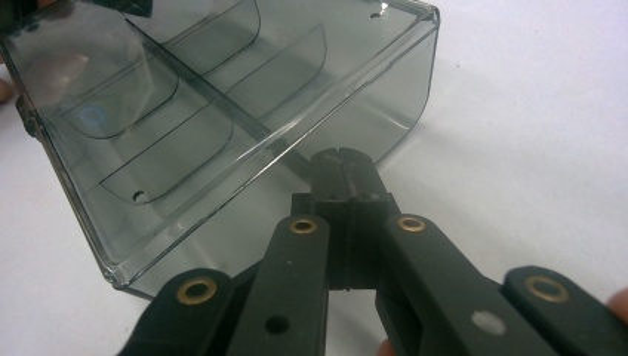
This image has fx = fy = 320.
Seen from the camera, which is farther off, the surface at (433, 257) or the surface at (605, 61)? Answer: The surface at (605, 61) is the more distant one.
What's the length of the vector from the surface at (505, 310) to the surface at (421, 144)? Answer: Estimated: 3.7 inches.
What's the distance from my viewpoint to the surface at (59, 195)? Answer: 6.2 inches or so.
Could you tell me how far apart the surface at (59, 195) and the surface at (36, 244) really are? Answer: Estimated: 1.0 inches.
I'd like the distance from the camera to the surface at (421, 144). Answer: Somewhere near 5.3 inches.
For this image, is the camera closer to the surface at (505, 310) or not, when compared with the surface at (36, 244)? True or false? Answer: True.
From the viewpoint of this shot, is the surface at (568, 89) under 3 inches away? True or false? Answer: False.
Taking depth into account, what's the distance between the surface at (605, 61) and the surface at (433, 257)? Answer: Just about 5.9 inches.
